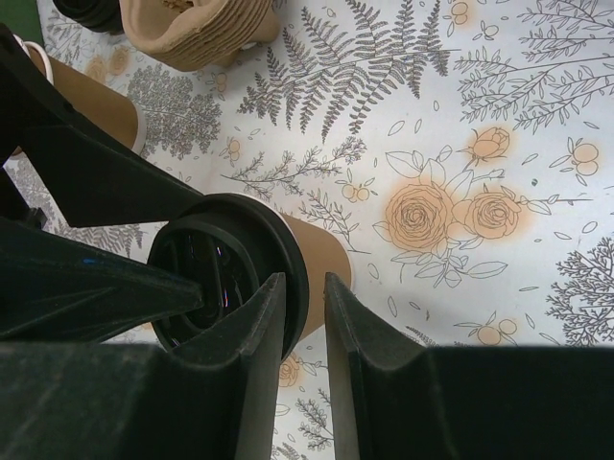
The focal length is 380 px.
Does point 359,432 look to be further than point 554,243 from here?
No

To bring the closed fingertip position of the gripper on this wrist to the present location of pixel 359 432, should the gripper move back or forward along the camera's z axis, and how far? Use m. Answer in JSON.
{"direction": "back", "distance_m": 0.087}

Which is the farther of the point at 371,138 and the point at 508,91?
the point at 371,138

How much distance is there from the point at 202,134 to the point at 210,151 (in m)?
0.018

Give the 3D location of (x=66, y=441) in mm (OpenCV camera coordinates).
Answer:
(-19, 16, 29)

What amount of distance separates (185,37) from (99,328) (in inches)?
6.91

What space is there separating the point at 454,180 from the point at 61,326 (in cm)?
20.8

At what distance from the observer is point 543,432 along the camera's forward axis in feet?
0.096

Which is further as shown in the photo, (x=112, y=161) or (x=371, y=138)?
(x=371, y=138)

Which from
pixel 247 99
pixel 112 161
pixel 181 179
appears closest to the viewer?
pixel 112 161

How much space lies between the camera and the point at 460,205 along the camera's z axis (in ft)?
0.709

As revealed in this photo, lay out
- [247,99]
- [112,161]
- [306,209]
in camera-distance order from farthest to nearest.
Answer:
[247,99] → [306,209] → [112,161]

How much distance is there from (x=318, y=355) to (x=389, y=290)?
0.068 metres

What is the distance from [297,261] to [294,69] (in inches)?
6.91

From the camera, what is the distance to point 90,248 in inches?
5.51

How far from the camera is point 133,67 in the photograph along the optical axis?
14.20 inches

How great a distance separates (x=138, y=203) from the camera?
20.2 cm

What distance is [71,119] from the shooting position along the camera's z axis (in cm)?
17.3

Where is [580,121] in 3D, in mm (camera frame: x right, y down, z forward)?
(139, -58, 190)

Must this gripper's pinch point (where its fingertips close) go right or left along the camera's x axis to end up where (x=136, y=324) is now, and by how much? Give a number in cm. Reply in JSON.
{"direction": "left", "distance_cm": 7.1}

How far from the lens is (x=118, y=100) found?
32.7 centimetres

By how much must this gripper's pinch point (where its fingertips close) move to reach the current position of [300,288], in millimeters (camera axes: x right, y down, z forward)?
(-1, 3, 5)

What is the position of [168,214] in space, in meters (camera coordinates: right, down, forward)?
(-0.077, -0.011, 0.210)

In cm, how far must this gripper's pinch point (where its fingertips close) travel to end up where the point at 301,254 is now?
1.7

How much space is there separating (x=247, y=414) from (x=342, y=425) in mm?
26

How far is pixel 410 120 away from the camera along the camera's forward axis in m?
0.232

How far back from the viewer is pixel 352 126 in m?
0.250
